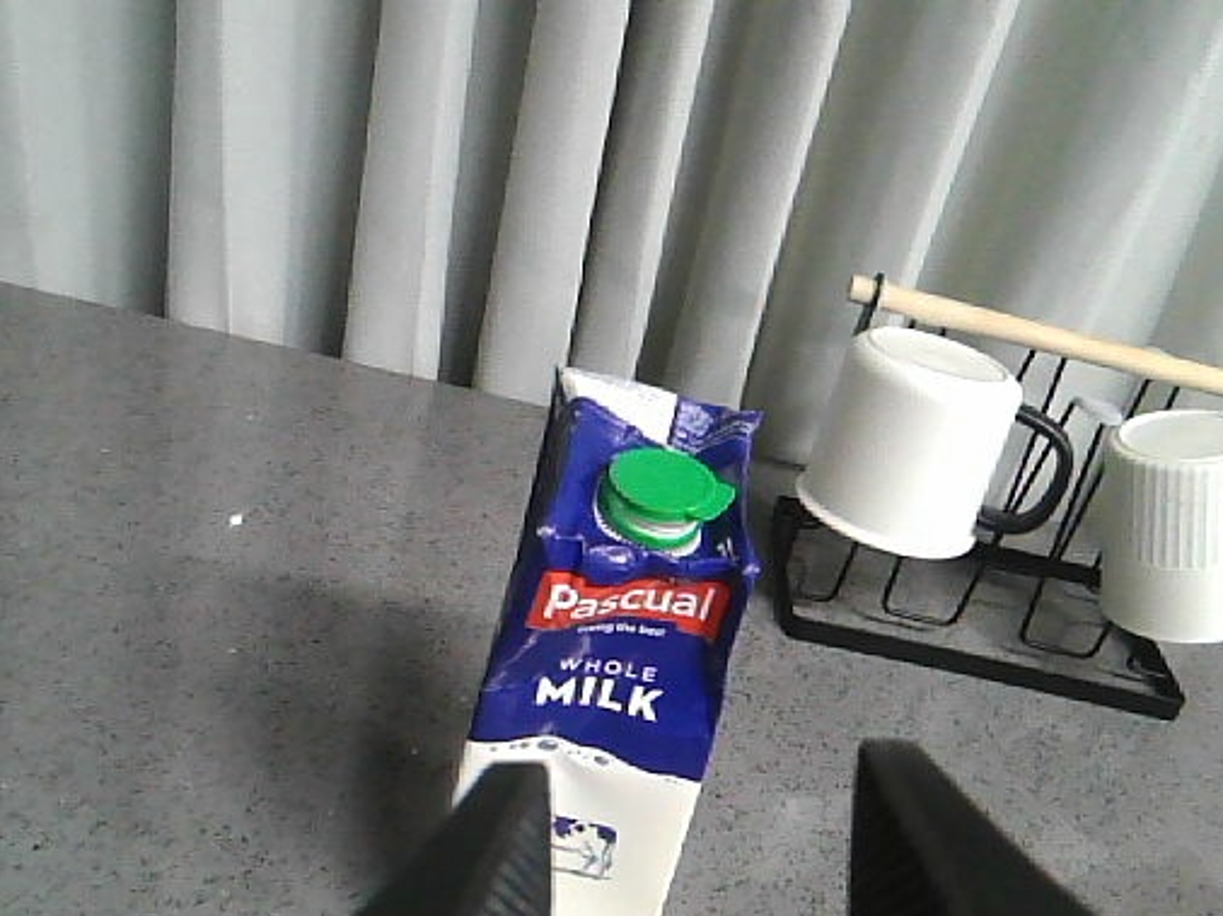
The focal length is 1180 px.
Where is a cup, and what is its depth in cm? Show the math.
Location: (1183, 506)
Edge pixels: (1203, 642), (1222, 413)
Size in pixels = sqrt((1222 - 1203)^2 + (642 - 413)^2) = 230 px
True size ≈ 11.5 cm
Distance from the camera = focal length * true size / size in pixels = 1180 * 11.5 / 230 = 59.0 cm
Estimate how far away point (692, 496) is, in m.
0.323
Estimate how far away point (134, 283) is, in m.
0.743
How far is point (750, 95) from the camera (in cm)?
70.2
